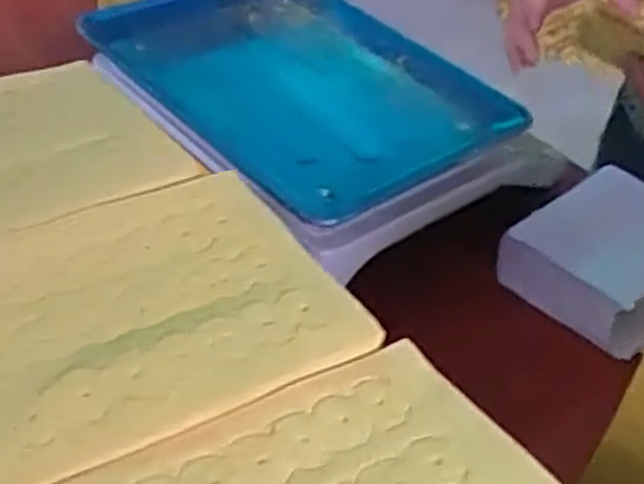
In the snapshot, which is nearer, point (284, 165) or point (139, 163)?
point (139, 163)

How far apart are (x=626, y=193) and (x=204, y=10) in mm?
400

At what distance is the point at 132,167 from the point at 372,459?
169 millimetres

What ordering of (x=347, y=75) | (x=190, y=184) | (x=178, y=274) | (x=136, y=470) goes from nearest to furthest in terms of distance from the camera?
(x=136, y=470), (x=178, y=274), (x=190, y=184), (x=347, y=75)

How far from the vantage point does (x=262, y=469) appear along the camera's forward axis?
0.290 m

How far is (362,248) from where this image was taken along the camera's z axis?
59.7cm

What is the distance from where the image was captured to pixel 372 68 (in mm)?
741

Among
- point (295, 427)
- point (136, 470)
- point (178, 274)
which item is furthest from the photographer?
point (178, 274)

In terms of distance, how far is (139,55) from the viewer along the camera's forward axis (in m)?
0.692

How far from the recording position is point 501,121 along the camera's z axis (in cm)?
67.6

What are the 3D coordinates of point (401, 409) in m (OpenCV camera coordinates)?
(0.030, 0.062, 0.322)

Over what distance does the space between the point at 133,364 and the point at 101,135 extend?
13.9 cm

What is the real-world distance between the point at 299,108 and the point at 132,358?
1.259 feet

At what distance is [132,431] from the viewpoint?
28.6cm

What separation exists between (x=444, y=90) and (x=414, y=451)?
1.545 ft

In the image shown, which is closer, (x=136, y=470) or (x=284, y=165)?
(x=136, y=470)

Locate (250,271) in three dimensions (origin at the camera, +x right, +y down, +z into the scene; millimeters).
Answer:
(-30, 12, 355)

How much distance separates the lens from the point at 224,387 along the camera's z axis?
0.306m

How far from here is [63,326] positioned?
31.8 centimetres

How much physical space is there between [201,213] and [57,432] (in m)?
0.122

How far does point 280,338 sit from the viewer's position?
0.328 meters

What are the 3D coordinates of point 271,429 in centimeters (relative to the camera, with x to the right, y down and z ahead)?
(-1.7, 6.5, 30.3)

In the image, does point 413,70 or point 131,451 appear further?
point 413,70
